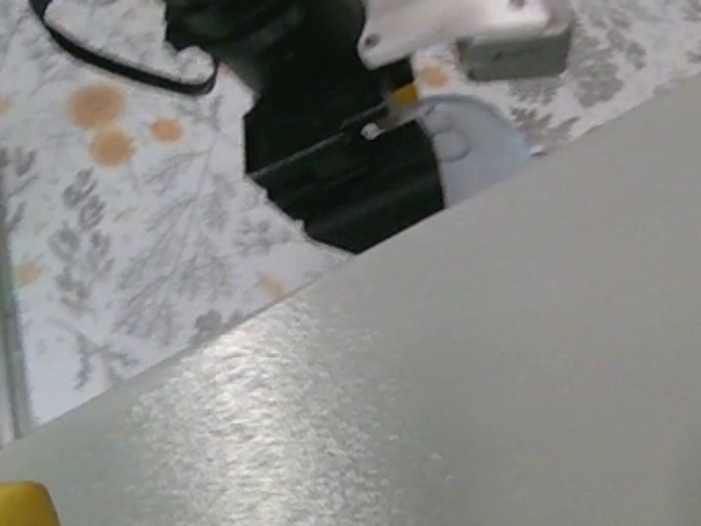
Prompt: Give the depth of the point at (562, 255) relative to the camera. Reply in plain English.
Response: The camera's distance to the point at (562, 255) comes out to 14.9 cm.

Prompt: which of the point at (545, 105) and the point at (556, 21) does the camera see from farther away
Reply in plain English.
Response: For the point at (545, 105) versus the point at (556, 21), the deeper object is the point at (545, 105).

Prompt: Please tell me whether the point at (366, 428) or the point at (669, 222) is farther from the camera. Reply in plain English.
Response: Of the two, the point at (366, 428) and the point at (669, 222), the farther is the point at (669, 222).

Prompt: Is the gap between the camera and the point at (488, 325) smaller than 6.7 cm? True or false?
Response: false

